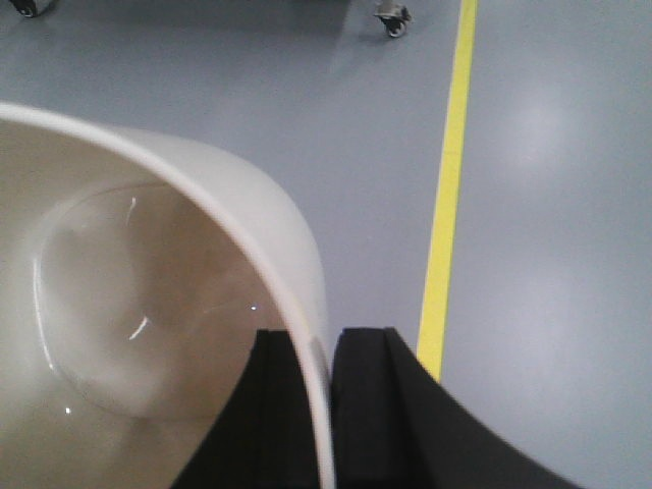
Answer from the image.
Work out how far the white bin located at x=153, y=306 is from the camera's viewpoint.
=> Somewhere near 0.213m.
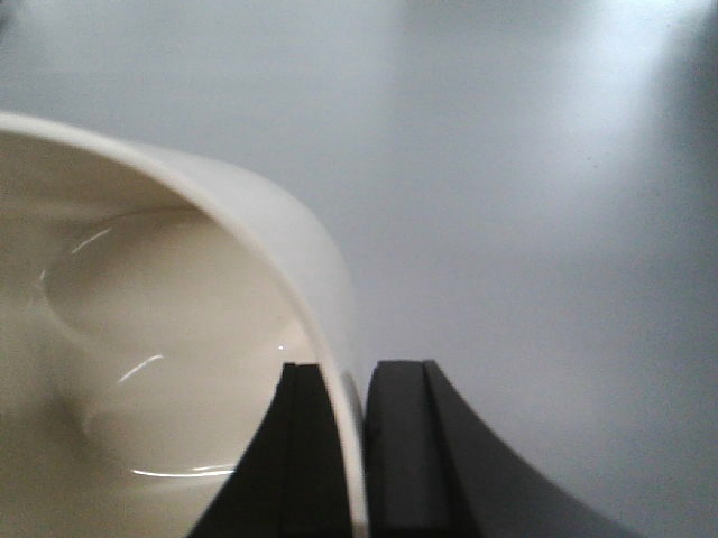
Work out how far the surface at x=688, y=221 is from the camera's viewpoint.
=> Somewhere near 1.321m.
